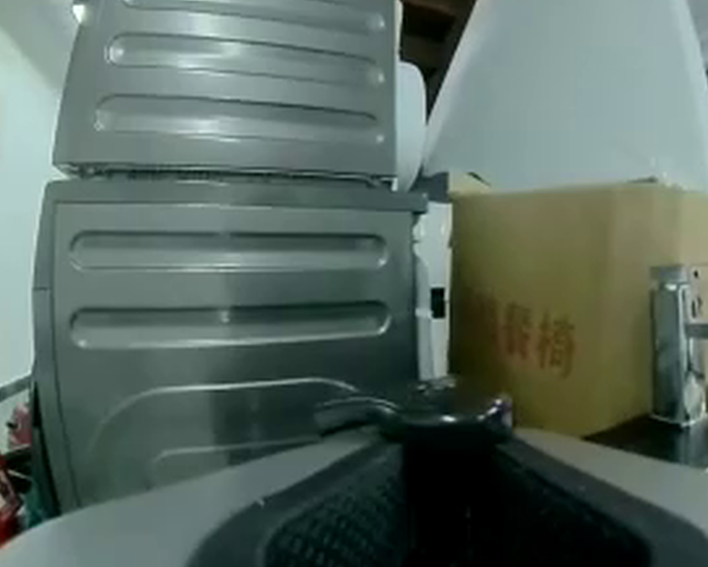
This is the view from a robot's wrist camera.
distance from camera to pixel (x=100, y=69) ... 452 mm
est. distance pixel (x=116, y=304) to the soap dispenser at (x=450, y=489) ... 487 mm
the soap dispenser at (x=450, y=489) vs pixel (x=95, y=374) closest ... the soap dispenser at (x=450, y=489)
